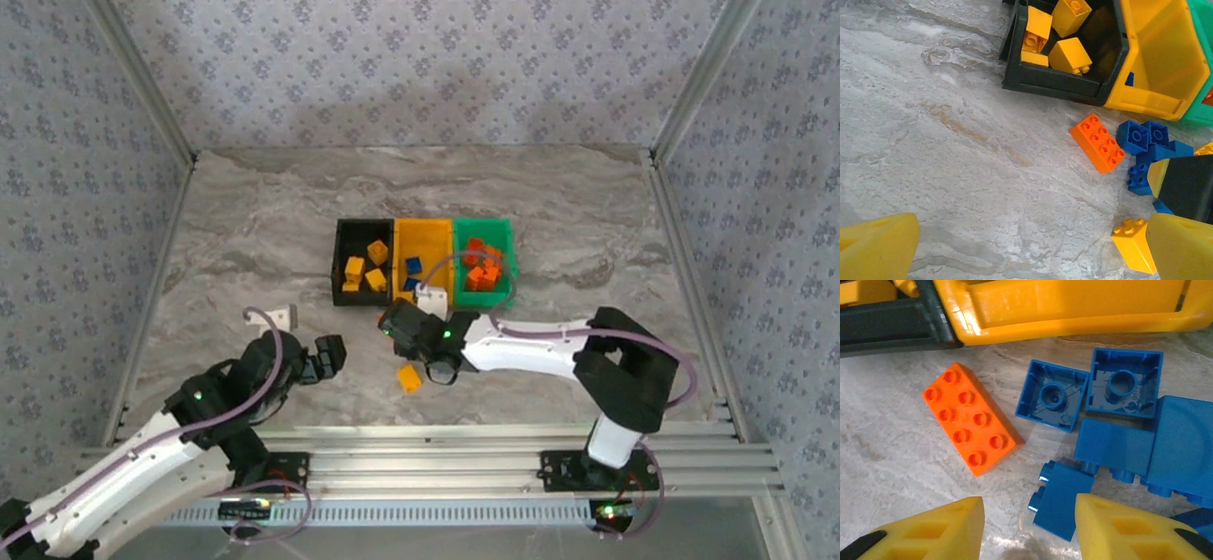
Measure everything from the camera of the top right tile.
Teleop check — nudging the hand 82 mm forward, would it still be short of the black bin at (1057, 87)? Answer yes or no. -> Yes
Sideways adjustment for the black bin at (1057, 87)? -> Close to 2.6 cm right.
